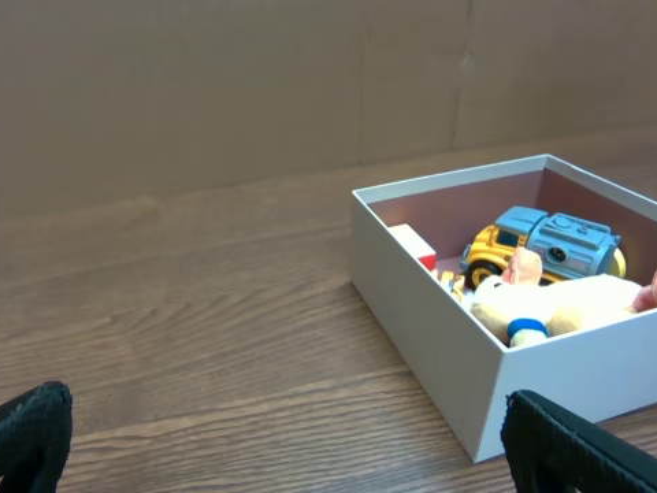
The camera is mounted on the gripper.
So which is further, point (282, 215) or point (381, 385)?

point (282, 215)

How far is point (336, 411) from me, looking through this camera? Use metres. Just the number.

0.294

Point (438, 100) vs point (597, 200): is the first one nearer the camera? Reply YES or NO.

NO.

